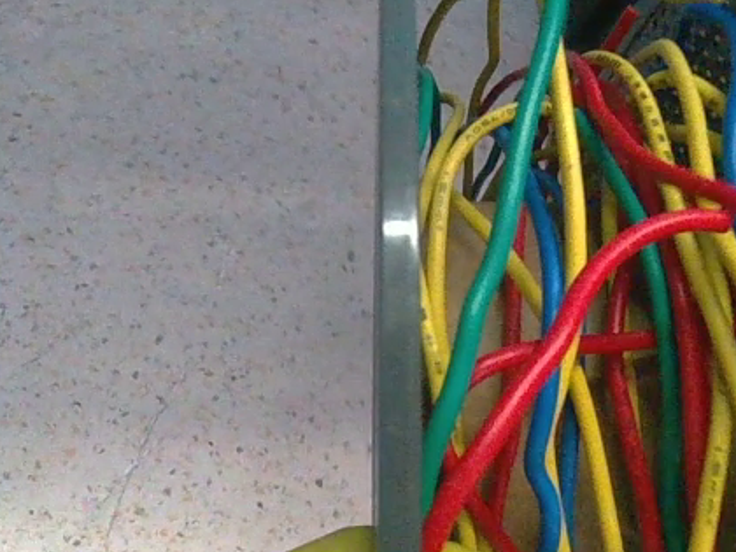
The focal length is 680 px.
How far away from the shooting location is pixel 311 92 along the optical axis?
33.5cm

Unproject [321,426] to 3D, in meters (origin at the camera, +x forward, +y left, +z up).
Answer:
(0.309, 0.021, -0.069)

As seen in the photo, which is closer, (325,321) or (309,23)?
(325,321)

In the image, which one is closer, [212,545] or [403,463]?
[403,463]

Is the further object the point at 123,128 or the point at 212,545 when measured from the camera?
the point at 123,128

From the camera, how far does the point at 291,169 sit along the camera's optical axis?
328 mm

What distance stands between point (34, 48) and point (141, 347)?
0.487ft

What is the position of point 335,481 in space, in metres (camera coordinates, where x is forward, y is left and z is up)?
(0.305, 0.015, -0.093)

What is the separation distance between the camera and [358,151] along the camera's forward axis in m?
0.331

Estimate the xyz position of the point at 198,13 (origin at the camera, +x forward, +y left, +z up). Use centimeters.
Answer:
(33.7, 8.0, 12.5)

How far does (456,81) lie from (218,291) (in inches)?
6.10

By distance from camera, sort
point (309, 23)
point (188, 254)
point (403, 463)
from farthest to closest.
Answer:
point (309, 23) → point (188, 254) → point (403, 463)

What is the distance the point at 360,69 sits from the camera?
0.339m

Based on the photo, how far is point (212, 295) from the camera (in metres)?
0.315

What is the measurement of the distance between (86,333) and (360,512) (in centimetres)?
14.7

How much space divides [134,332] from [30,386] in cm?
5.0

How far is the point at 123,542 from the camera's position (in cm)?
29.3

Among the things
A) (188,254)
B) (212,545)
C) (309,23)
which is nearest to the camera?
(212,545)

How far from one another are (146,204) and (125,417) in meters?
0.097

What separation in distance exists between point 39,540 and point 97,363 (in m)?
0.080

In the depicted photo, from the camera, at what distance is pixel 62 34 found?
32.9 cm

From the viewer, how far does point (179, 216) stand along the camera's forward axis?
1.048ft

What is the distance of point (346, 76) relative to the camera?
1.108 feet
